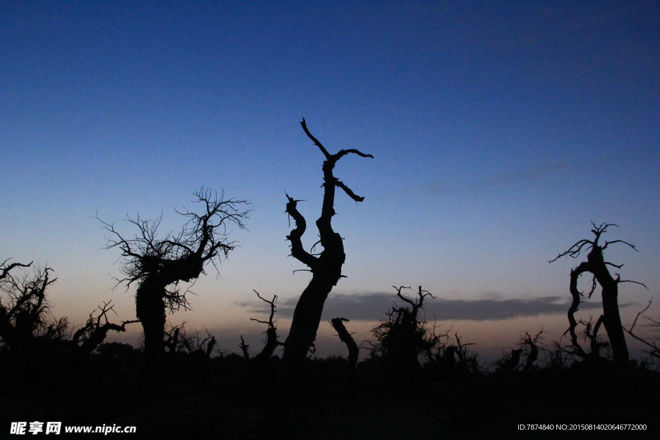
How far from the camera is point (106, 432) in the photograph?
10000 millimetres

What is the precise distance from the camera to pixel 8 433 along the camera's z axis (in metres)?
11.0

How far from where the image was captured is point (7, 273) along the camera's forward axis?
1933cm

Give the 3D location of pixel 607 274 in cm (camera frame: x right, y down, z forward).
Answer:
(983, 192, 1553)

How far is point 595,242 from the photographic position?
15656 millimetres

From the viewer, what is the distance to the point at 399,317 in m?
23.3

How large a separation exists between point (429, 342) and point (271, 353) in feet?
29.2

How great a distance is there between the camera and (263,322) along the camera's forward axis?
60.4 feet

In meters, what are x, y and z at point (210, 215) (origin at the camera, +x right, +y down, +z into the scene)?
(-4.67, -0.18, 17.12)

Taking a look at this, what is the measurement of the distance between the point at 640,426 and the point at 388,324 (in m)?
13.9

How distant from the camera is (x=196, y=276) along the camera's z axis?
1719 centimetres

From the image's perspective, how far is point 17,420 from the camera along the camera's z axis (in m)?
11.7

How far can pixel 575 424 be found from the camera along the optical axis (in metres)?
11.0

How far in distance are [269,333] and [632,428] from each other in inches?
514

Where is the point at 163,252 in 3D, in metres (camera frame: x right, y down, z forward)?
(-6.42, 1.27, 16.89)

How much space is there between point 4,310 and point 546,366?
73.7ft
